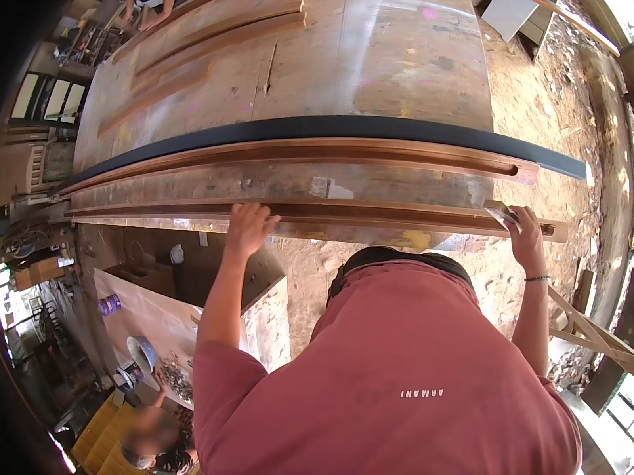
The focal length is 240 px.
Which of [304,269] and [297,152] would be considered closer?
[297,152]

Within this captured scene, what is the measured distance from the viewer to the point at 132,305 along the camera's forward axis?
1.041 m

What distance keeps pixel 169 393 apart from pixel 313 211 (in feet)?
4.643

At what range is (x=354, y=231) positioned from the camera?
61.6 centimetres

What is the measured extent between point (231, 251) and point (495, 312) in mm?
1635

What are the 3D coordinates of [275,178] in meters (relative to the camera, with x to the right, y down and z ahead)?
(-0.118, -0.162, 0.653)

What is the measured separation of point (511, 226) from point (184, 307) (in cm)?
125.8

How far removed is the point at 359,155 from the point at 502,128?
118.9cm

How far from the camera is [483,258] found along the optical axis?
119.6cm

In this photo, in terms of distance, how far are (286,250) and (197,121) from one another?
3.328 ft

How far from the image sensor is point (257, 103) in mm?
637

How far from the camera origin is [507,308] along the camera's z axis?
3.957ft

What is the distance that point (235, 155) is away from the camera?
667 mm

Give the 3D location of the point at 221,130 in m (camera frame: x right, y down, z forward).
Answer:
(-0.315, -0.341, 0.689)

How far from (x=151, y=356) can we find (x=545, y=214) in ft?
8.115

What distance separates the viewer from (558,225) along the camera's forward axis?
1.405ft

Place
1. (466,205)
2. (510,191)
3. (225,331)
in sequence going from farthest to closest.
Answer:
1. (510,191)
2. (466,205)
3. (225,331)

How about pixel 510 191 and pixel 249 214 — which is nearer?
pixel 249 214

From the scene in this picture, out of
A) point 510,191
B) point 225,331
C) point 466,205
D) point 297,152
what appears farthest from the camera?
point 510,191

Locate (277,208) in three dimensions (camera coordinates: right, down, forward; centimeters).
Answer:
(-10.2, -7.4, 62.5)

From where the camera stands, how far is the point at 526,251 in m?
0.353

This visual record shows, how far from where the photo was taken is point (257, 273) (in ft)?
5.247
